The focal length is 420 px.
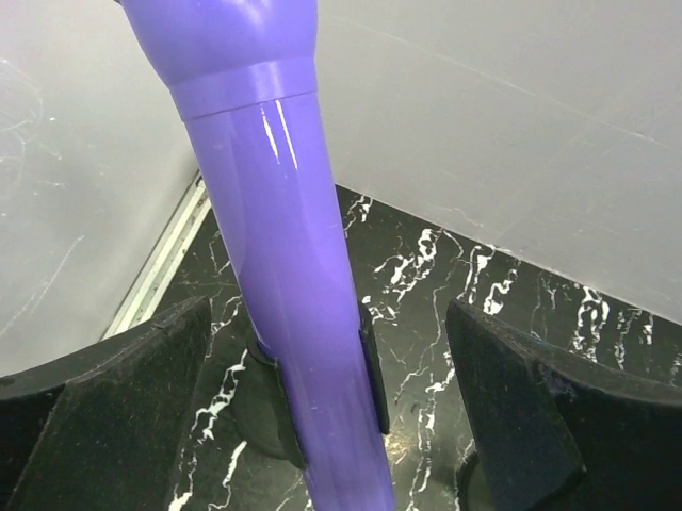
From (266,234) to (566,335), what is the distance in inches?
21.26

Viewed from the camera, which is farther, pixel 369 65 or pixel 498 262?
pixel 498 262

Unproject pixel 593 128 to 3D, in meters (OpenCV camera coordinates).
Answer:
(0.222, -0.112, 0.353)

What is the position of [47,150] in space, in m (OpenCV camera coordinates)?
(-0.203, -0.077, 0.292)

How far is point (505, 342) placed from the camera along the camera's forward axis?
101 mm

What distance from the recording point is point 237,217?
10.4 centimetres

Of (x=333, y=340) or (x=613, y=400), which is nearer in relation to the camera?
(x=613, y=400)

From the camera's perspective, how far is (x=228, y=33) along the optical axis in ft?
0.27

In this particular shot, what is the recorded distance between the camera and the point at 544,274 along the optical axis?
1.820ft

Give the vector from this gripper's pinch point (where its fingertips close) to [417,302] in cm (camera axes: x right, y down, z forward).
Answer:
(10.5, 3.6, 36.6)

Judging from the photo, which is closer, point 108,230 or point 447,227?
point 108,230

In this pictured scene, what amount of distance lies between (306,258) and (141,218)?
1.373ft

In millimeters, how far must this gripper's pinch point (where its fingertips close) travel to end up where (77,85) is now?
274

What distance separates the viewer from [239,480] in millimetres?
422

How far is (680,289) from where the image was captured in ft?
1.64

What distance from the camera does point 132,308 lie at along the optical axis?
47.3 cm

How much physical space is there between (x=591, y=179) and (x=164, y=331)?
1.405 ft

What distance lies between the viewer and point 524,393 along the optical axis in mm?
89

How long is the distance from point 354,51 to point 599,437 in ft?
1.22

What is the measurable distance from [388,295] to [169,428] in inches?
16.39

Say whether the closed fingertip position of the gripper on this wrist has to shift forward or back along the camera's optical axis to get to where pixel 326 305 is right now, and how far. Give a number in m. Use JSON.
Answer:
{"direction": "back", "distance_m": 0.036}

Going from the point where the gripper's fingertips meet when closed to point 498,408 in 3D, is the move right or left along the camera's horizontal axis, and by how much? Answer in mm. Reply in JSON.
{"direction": "right", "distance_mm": 43}

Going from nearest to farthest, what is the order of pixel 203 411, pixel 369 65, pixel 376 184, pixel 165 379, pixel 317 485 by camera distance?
pixel 165 379 < pixel 317 485 < pixel 369 65 < pixel 203 411 < pixel 376 184

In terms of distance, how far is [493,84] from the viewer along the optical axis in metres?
0.35

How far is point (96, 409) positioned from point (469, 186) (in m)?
0.46

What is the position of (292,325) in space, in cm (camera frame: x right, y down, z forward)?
(-1.1, 1.8, 11.4)

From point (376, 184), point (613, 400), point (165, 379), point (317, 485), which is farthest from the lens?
point (376, 184)
